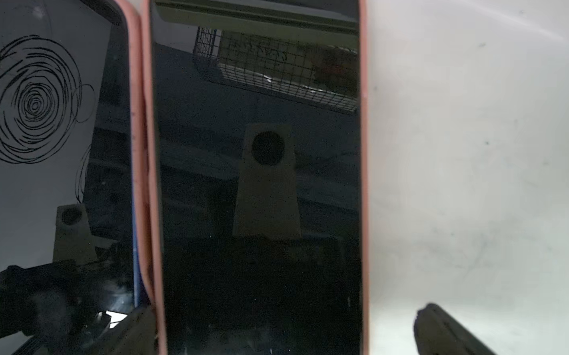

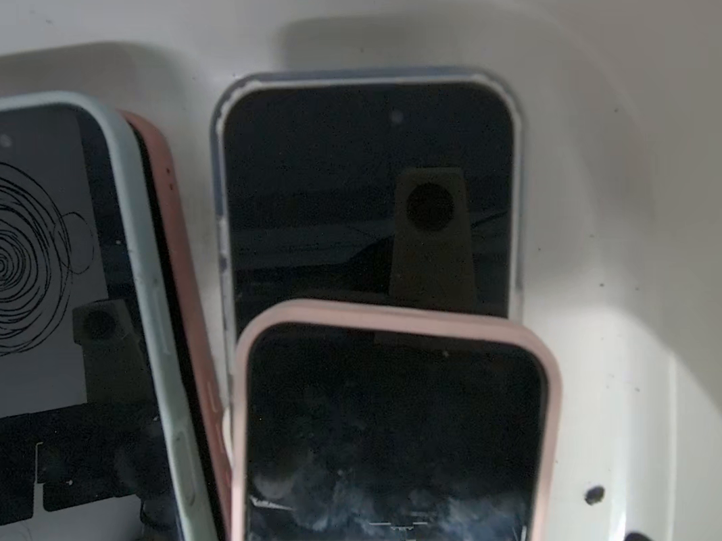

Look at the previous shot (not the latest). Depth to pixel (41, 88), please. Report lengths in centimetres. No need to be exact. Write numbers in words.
Nine centimetres.
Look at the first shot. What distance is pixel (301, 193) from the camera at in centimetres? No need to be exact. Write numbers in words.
Ten centimetres.
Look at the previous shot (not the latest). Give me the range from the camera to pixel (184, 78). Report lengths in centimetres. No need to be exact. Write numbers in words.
Nine centimetres.
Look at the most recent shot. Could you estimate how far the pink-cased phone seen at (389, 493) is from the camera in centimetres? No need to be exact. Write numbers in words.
Ten centimetres.
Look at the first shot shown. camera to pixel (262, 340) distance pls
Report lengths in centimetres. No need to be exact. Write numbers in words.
Ten centimetres.
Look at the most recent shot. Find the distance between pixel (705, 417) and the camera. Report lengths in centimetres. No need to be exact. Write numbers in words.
Fourteen centimetres.
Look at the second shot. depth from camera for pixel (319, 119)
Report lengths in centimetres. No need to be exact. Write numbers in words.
Eleven centimetres.
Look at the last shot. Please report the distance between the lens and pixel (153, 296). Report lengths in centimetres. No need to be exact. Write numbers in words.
Thirteen centimetres.
